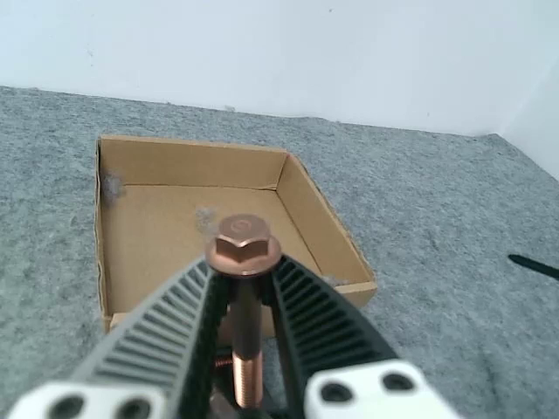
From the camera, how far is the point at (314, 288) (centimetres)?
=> In this image, the depth of the point at (314, 288) is roughly 10.4 cm.
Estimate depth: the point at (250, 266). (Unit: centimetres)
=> The z-distance from the camera to the point at (250, 266) is 11.1 cm.
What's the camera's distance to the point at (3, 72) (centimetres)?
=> The z-distance from the camera to the point at (3, 72) is 34.3 cm.
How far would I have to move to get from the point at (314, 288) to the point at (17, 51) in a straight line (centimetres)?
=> The Euclidean distance from the point at (314, 288) to the point at (17, 51) measures 36.5 cm.
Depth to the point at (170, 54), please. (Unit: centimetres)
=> The point at (170, 54) appears at a camera distance of 38.1 cm.
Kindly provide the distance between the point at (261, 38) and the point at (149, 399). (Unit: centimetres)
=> Straight-line distance, the point at (261, 38) to the point at (149, 399): 39.1 cm.
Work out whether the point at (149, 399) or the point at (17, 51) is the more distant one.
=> Seen from the camera, of the point at (149, 399) and the point at (17, 51) the further one is the point at (17, 51).
